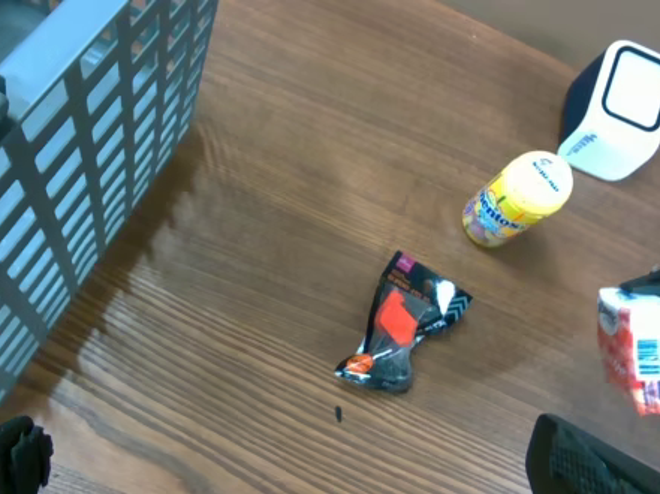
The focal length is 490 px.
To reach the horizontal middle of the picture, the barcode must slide left.
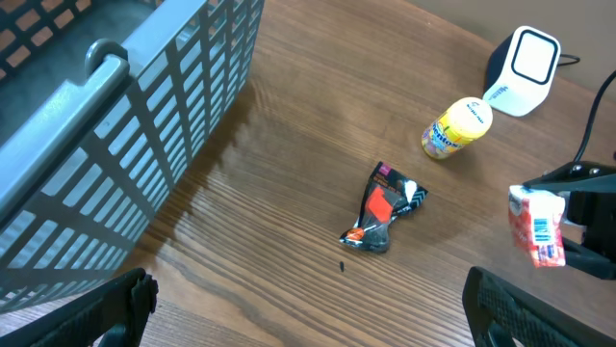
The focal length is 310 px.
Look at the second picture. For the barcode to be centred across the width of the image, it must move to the left.
